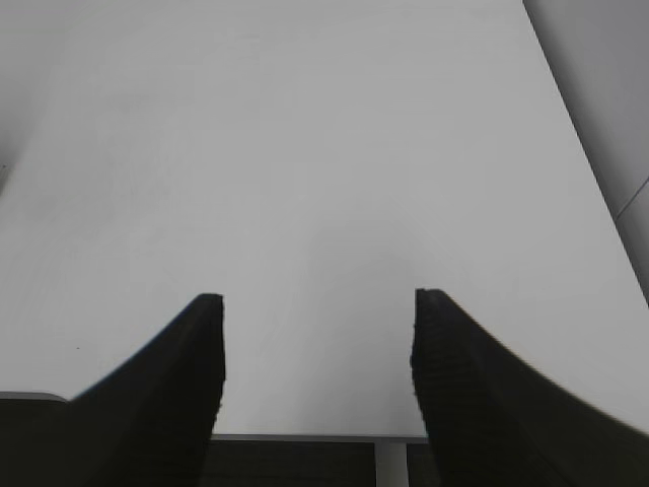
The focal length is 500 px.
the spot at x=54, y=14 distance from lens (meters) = 0.58
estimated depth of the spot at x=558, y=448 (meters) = 0.06
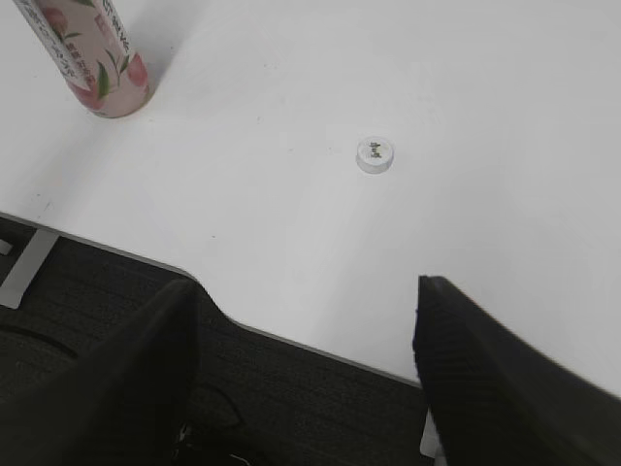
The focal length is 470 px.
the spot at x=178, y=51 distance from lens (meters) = 0.45
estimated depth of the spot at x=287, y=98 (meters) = 0.43
